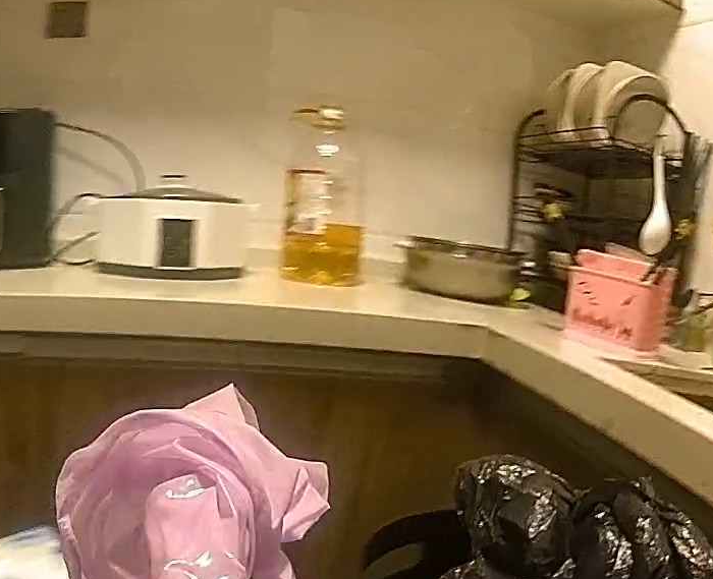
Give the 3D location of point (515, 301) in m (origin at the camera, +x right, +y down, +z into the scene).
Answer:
(0.354, 0.016, 1.370)

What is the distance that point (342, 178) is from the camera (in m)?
1.18

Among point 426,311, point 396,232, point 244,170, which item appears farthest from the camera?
point 396,232

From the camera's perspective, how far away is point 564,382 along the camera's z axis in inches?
26.57

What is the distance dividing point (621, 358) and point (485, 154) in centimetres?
77.4

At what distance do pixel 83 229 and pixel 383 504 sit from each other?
0.79 meters

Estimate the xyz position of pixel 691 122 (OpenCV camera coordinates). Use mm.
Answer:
(739, -392, 1205)

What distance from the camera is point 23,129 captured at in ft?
3.33

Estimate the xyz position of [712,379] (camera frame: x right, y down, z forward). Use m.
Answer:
(0.562, 0.102, 0.865)

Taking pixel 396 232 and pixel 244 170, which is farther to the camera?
pixel 396 232

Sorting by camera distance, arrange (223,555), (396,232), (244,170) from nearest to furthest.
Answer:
(223,555) → (244,170) → (396,232)

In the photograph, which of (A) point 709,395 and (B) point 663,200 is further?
(B) point 663,200

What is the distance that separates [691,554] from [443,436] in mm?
792

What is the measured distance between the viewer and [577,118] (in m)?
1.23

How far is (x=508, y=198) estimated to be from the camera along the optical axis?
151.2cm

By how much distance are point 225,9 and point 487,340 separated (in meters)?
0.92

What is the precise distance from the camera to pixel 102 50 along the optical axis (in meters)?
1.22

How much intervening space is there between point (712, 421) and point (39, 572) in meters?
0.60

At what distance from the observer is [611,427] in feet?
1.91

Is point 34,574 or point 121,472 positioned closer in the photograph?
point 121,472

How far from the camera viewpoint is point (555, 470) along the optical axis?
28.08 inches

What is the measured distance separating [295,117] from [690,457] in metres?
0.94

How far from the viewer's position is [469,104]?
1.46 m
